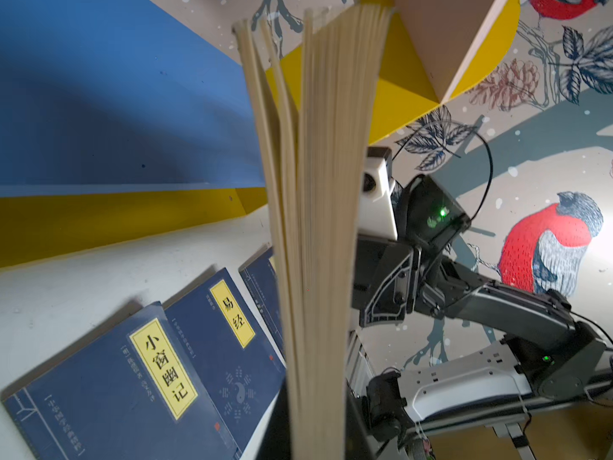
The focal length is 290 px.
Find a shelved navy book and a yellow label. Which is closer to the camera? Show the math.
Shelved navy book: pixel (117, 417), depth: about 24.6 cm
Yellow label: pixel (149, 339), depth: about 29.0 cm
Comparison: 24.6 < 29.0
Closer to the camera: shelved navy book
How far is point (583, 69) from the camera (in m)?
0.64
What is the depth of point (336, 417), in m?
0.06
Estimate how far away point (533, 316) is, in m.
0.38
